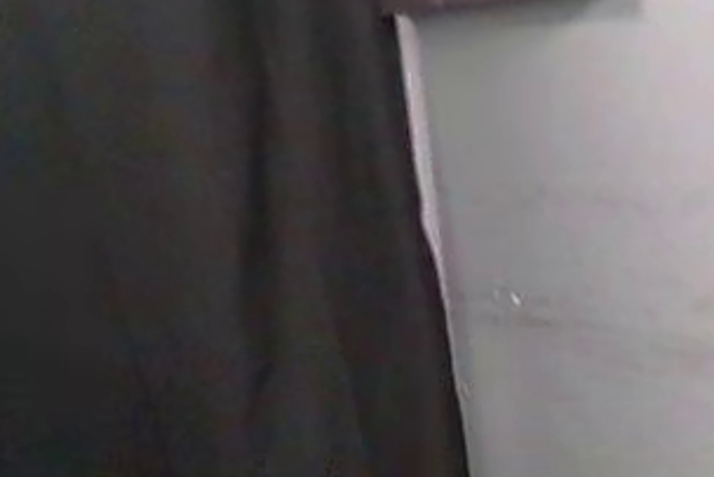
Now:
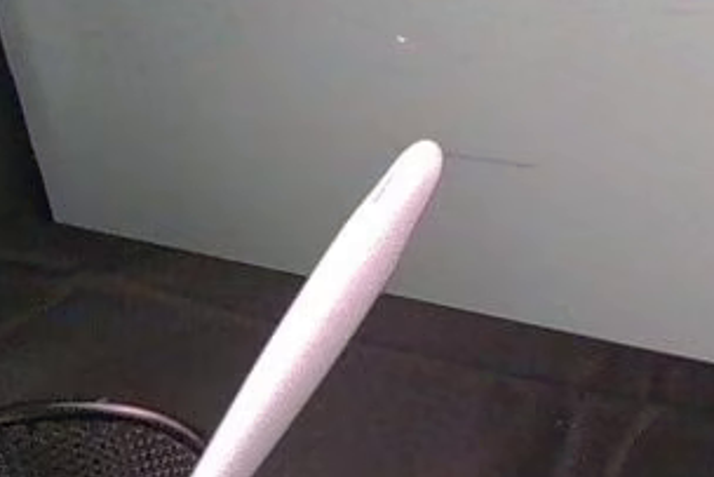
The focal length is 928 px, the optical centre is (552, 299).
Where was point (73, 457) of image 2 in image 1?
out of view
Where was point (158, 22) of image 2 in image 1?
[595, 449]
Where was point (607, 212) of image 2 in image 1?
out of view
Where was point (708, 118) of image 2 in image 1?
out of view
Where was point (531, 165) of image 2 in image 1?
out of view
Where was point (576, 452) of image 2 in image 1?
out of view
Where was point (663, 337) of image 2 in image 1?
out of view
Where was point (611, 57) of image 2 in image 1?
out of view
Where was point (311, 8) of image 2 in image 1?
out of view
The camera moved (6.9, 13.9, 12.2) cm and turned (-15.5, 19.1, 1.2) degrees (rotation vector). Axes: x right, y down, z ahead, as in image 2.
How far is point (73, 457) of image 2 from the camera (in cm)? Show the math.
In image 1: out of view, so can't triangulate
Depth ≈ 21.7 cm
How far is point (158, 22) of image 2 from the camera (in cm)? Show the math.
In image 1: (595, 449)
Lens distortion: small
With the camera's turn undone = (595, 449) rotated by (15.5, -19.1, -1.2) degrees = (277, 197)
Parallax in y = 197 − 22 = 175 px
Pixels from centre = 197 − 299 = -102 px
Depth = (focal length × move down − pixels from centre × move ahead) / parallax = (928 × 13.9 − (-102) × 12.2) / 175 = (12899.2 − (-1244.4)) / 175 = 14143.6 / 175 = 80.8 cm
